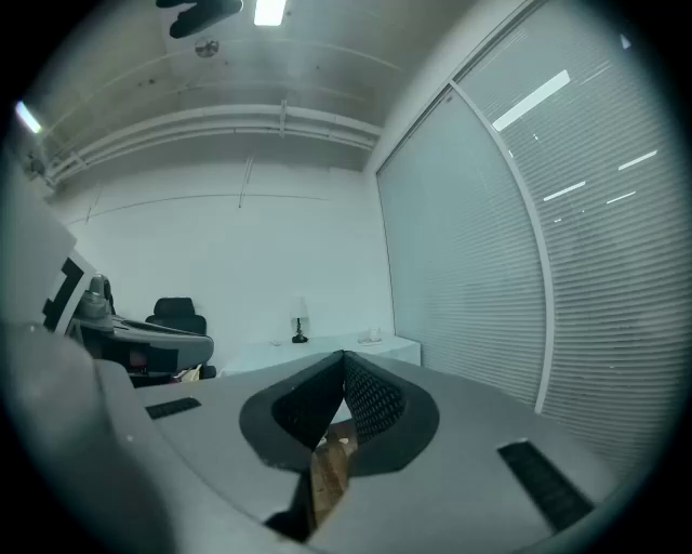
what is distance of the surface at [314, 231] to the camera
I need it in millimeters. ~1537 millimeters.
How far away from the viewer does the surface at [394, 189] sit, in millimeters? ~1326 millimeters.
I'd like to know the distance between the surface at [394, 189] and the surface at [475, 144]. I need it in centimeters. ~77.3 centimeters.
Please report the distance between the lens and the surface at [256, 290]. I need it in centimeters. ~128.8 centimeters.
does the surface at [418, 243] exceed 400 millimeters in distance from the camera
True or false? True.
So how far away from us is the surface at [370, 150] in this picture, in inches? ~64.8 inches.
